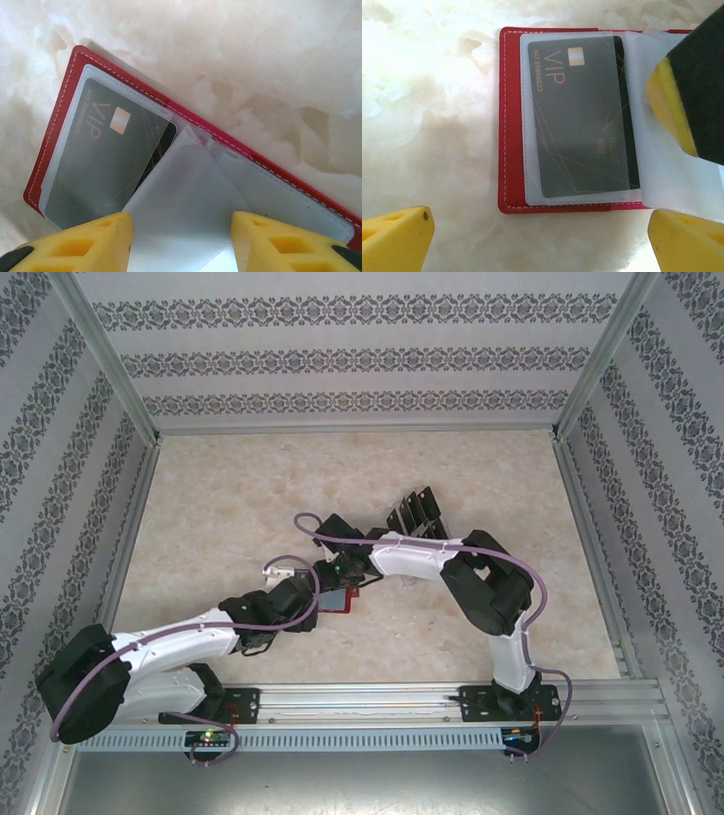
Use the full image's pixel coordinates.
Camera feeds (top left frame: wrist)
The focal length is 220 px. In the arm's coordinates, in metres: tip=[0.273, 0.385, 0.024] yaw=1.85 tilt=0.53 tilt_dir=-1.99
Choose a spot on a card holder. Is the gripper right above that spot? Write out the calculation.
Card holder: at (68, 79)
Where the gripper would land: (187, 217)
Error right in the picture ≈ -0.069 m
Error up in the picture ≈ 0.064 m
Picture right, in the arm's axes = (cos(yaw), sin(yaw)) = (cos(1.85), sin(1.85)) = (-0.276, 0.961)
Picture up, in the arm's axes = (-sin(yaw), cos(yaw)) = (-0.961, -0.276)
Move = error right · picture right + error up · picture up = -0.069 · (-0.276, 0.961) + 0.064 · (-0.961, -0.276) = (-0.042, -0.084) m
New position = tip + move = (0.273, 0.385) + (-0.042, -0.084) = (0.231, 0.301) m
Length of the move = √((-0.042)² + (-0.084)²) = 0.094 m
Lined up (within 0.02 m)? 0.094 ≥ 0.02, so no
